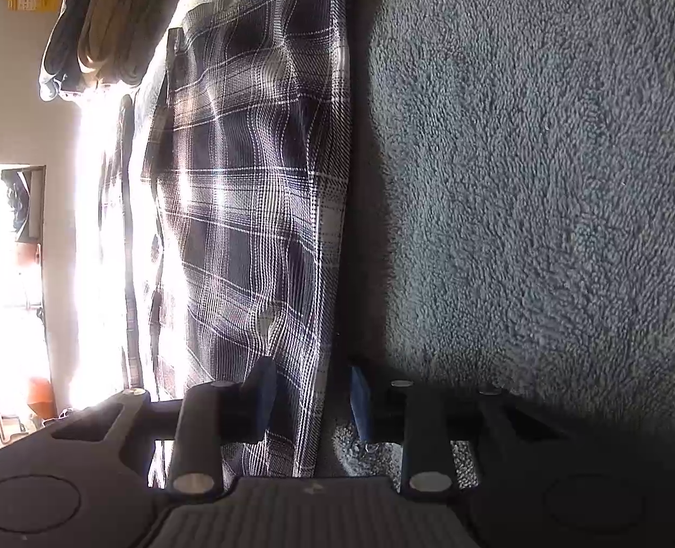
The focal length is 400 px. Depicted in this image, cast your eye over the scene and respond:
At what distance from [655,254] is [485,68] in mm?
63

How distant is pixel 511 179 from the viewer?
0.299 ft

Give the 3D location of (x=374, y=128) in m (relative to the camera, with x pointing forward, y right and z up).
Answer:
(0.127, 0.013, 0.048)

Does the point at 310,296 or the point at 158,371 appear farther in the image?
the point at 158,371

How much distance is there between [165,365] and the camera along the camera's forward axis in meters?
0.301

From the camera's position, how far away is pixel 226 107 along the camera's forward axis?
7.86 inches

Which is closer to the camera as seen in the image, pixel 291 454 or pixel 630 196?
pixel 630 196

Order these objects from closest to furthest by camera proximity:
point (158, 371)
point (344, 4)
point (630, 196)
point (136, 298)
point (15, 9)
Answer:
point (630, 196), point (344, 4), point (158, 371), point (136, 298), point (15, 9)

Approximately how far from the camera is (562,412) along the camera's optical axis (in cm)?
8.1

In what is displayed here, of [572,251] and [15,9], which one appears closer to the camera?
[572,251]

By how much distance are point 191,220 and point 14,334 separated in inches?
104.34

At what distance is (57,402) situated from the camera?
167.6 centimetres

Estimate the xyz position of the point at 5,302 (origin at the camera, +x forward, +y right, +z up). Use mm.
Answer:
(1908, -2076, -189)

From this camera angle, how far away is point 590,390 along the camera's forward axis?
0.077 meters

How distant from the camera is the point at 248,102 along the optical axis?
0.183 metres

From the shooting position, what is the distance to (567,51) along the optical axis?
0.242 ft

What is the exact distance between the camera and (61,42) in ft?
1.045

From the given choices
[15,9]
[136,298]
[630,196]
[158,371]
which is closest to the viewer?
[630,196]

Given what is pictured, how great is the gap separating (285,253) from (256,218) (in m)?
0.029

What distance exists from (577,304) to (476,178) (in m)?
0.041

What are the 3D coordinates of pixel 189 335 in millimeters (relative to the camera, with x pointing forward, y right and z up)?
(254, -98, -41)

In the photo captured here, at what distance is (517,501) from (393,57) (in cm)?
12.4

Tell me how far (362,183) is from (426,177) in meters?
0.026
